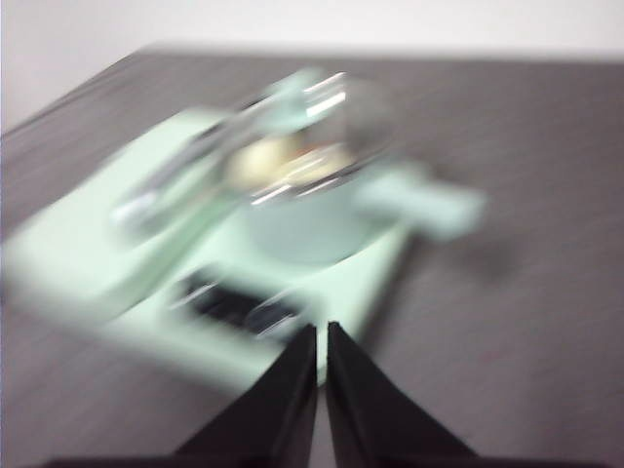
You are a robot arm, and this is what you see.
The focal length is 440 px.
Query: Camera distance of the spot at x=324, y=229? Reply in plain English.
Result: It's roughly 35.4 cm from the lens.
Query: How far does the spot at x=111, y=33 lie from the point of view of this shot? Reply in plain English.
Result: 105.0 cm.
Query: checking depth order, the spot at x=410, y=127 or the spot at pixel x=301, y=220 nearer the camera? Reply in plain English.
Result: the spot at pixel x=301, y=220
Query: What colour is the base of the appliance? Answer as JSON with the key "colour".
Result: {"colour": "light green"}
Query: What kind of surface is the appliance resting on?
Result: A dark, flat tabletop
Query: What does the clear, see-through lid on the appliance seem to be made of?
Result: It seems to be made of clear plastic or glass.
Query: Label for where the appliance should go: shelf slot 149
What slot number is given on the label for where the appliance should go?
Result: Slot 149
